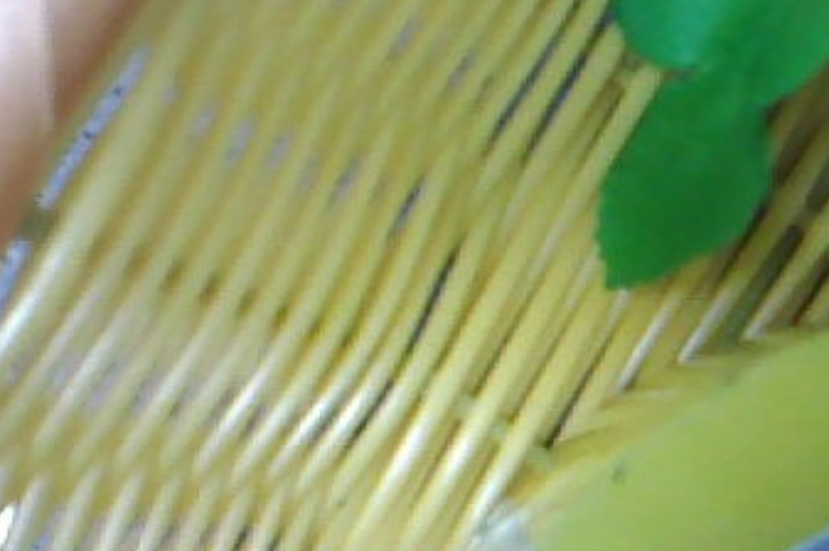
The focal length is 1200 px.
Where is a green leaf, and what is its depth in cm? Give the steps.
Position in the image: (690, 183)
Opposite edges: (626, 286), (745, 88)
Span in the image = sqrt((745 - 626)^2 + (286 - 88)^2) = 231 px
True span ≈ 2.5 cm
Distance = focal length * true span / span in the image = 1200 * 2.5 / 231 = 13.0 cm
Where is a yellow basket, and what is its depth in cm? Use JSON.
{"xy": [306, 323], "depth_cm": 12.6}
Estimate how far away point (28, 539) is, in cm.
10.8
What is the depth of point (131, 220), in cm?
9.9
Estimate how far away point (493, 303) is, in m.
0.144
